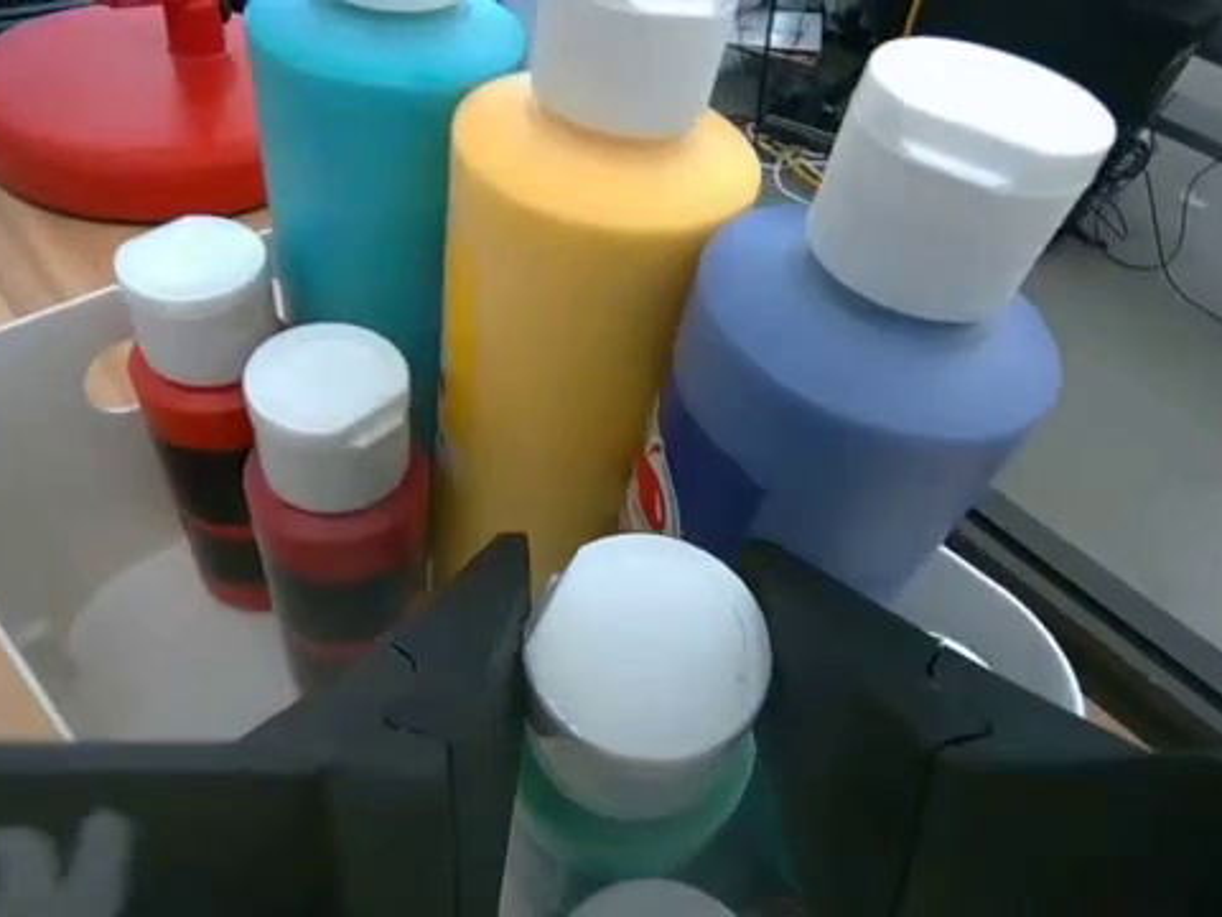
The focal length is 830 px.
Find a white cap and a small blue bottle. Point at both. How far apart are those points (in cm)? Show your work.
White cap: at (976, 138), depth ≈ 8.1 cm
Small blue bottle: at (864, 385), depth ≈ 9.3 cm
Gap in the image plane ≈ 2.4 cm
Depth gap = 9.3 - 8.1 = 1.2 cm
Distance = sqrt(gap in the image plane^2 + depth gap^2) = sqrt(2.4^2 + 1.2^2) = 2.7 cm
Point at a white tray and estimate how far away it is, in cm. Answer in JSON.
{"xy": [14, 472], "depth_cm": 17.3}
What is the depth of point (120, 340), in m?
0.180
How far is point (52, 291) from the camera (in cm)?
28.7
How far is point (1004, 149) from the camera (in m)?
0.080
